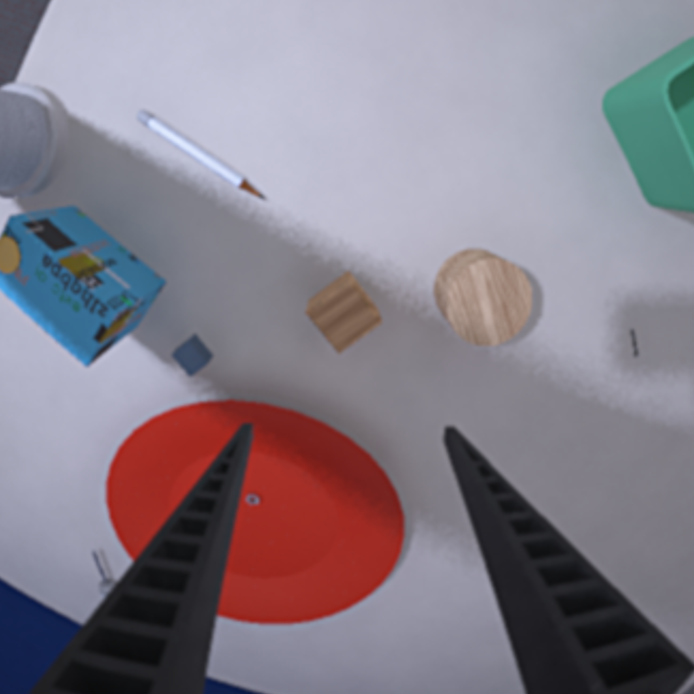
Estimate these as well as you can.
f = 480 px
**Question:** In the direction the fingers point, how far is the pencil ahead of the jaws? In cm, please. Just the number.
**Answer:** 19.4

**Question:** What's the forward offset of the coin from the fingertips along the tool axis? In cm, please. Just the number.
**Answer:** 11.8

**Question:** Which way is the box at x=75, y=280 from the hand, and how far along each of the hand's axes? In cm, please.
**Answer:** left: 15.3, up: 2.3, forward: 11.8

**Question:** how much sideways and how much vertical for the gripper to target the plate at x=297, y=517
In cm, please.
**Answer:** left: 3.4, down: 20.2

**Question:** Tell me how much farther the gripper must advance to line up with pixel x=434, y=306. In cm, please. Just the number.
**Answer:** 19.7

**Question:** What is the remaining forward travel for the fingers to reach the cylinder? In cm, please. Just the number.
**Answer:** 15.4

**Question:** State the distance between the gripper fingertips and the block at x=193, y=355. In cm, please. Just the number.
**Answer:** 21.6

